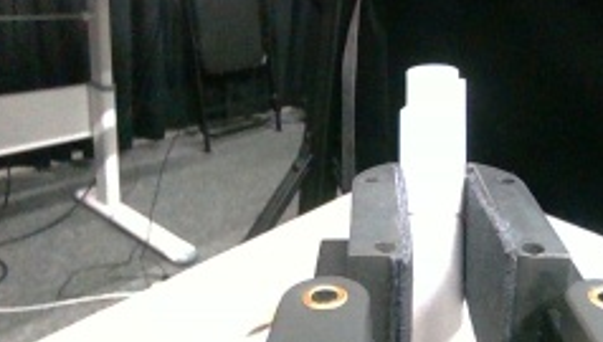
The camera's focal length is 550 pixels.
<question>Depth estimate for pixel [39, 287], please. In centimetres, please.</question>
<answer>~141.1cm</answer>
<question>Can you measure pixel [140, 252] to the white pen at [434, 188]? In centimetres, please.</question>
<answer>~156.0cm</answer>
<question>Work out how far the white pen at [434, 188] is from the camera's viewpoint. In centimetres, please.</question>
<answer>~9.2cm</answer>
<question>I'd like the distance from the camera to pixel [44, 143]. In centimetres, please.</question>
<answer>~159.7cm</answer>
